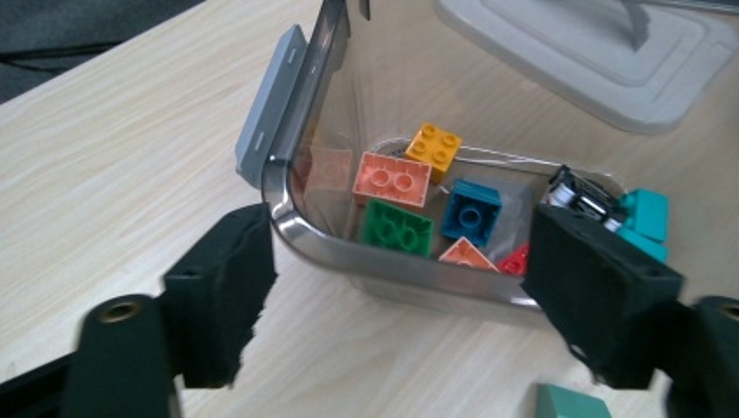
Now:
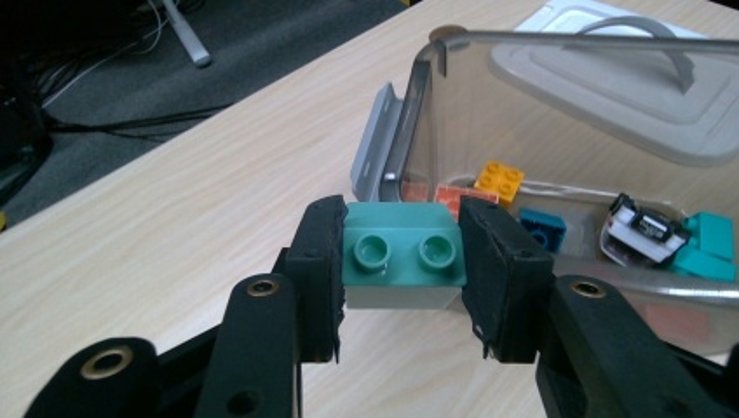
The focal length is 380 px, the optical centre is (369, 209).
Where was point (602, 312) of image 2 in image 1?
on the gripper
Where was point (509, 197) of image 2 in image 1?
[444, 167]
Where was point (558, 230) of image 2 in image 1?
[493, 207]
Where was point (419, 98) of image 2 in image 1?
[327, 48]
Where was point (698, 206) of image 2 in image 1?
[637, 178]
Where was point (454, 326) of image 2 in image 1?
[375, 312]
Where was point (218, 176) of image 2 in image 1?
[107, 132]
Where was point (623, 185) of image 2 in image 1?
[565, 153]
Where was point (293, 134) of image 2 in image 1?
[202, 82]
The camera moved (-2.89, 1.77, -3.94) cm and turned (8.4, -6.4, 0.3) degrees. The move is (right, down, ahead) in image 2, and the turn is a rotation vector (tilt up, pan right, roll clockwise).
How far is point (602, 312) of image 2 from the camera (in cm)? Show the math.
Match in image 1: it moves with the camera, so can't triangulate
Depth by eye ≈ 6.1 cm
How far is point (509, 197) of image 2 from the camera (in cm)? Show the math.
Match in image 1: (444, 167)
Lens distortion: small
Without the rotation = (444, 167) rotated by (-8.4, 6.4, -0.3) degrees = (489, 222)
Shift in y = 222 - 197 = 25 px
Pixels from centre = 222 - 209 = 13 px
Depth = (focal length * move down - pixels from centre * move ahead) / shift = (380 * 1.77 - 13 * (-3.94)) / 25 = (672.6 - (-51.22)) / 25 = 723.82 / 25 = 29.0 cm
